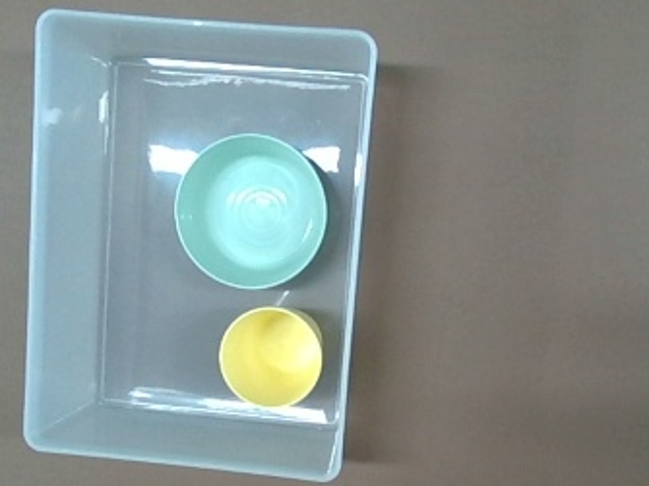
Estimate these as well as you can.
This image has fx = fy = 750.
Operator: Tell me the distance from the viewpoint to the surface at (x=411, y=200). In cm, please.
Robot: Estimated at 62.6 centimetres.
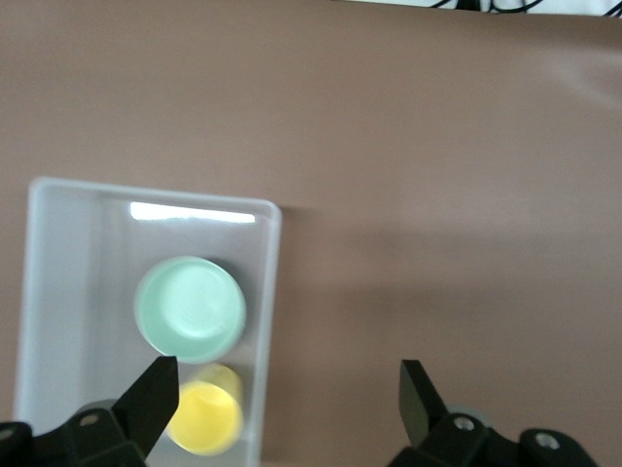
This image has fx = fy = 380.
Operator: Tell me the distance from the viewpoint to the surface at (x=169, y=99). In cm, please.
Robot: Estimated at 46.5 centimetres.
